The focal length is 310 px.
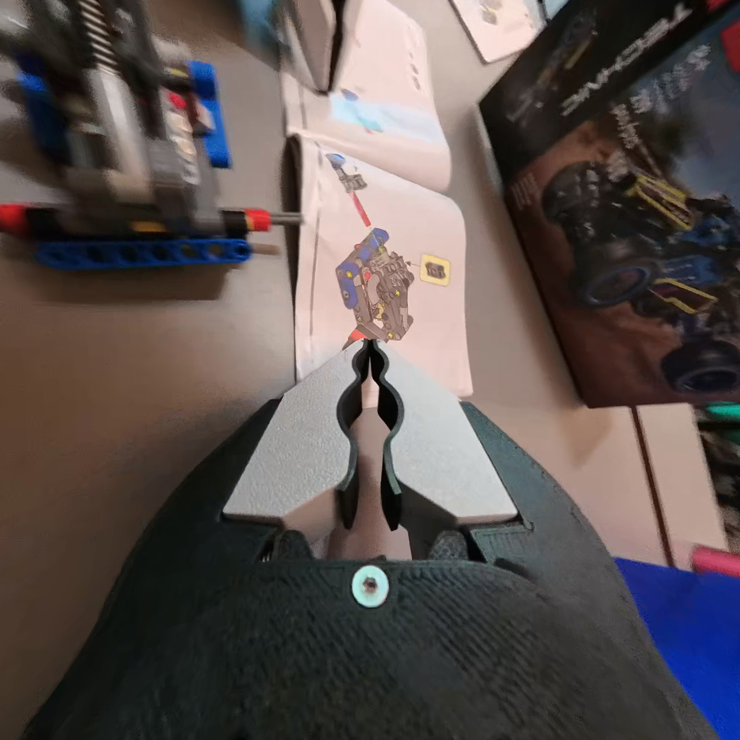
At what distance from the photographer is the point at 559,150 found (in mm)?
206

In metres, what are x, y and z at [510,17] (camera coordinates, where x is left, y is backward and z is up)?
(-0.133, -0.295, 0.335)

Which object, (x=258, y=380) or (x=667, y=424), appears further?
(x=667, y=424)

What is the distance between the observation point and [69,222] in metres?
0.084

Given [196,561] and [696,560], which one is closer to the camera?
[196,561]

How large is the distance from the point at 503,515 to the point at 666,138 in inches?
9.04

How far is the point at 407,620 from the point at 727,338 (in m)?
0.243

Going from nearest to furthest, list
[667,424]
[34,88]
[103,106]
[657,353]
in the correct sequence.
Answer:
1. [103,106]
2. [34,88]
3. [657,353]
4. [667,424]

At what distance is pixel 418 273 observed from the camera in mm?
179

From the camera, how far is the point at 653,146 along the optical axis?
17.3 cm

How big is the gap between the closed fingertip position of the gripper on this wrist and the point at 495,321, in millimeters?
108

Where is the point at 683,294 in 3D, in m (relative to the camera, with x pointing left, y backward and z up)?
(-0.186, -0.184, 0.045)

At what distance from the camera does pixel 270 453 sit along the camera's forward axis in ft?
0.253

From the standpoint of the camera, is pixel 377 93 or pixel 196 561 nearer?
pixel 196 561

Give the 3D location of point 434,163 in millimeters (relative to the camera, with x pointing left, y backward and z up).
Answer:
(-40, -195, 130)

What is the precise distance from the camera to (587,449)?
0.248 m

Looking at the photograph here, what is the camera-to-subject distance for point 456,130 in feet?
0.744

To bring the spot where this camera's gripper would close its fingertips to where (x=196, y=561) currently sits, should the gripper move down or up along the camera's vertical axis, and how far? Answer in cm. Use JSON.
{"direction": "down", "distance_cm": 4.9}

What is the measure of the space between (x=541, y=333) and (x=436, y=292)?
0.110 m

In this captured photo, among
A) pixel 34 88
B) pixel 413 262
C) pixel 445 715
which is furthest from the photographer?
pixel 413 262

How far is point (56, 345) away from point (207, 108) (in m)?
0.098

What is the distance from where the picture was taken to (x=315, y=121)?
0.161 meters

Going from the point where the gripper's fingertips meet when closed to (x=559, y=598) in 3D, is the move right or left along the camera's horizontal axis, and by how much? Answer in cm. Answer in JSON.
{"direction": "right", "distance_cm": 3.2}

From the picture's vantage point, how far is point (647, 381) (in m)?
0.212

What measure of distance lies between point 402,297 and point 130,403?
130 mm

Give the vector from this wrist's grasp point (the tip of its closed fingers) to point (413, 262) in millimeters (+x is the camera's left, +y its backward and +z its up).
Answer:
(-25, -25, 47)

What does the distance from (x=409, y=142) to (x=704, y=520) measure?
1.629 feet
